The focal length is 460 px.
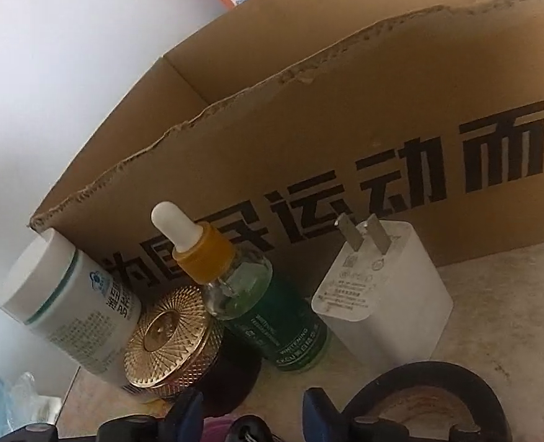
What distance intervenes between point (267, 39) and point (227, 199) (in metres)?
0.21

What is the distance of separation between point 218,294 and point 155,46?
115.6cm

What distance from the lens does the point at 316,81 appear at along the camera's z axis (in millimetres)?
139

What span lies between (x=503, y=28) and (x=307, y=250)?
0.12m

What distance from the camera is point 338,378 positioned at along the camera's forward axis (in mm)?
184

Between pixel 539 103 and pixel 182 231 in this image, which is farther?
pixel 182 231

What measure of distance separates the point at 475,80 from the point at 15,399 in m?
0.62

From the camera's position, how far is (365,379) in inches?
6.92

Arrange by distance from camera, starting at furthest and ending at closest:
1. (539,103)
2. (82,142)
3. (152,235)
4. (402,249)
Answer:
(82,142), (152,235), (402,249), (539,103)

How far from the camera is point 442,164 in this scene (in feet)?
0.50

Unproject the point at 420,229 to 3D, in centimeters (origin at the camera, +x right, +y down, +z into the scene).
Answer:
(5.8, 0.2, 17.7)

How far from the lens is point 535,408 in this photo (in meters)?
0.13

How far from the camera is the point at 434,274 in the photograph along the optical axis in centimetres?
16.3

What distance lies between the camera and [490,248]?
175mm

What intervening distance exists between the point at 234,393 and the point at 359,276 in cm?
9.1

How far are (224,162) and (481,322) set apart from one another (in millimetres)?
114

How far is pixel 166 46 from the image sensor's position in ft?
3.94

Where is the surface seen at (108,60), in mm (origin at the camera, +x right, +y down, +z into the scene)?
(-390, -404, 1045)

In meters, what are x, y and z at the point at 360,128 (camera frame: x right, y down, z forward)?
(0.029, -0.031, 0.148)

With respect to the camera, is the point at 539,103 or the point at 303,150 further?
the point at 303,150

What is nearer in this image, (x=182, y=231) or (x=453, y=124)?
(x=453, y=124)

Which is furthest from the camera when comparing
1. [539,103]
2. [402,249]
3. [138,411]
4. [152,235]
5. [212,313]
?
[138,411]

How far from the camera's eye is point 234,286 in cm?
17.3
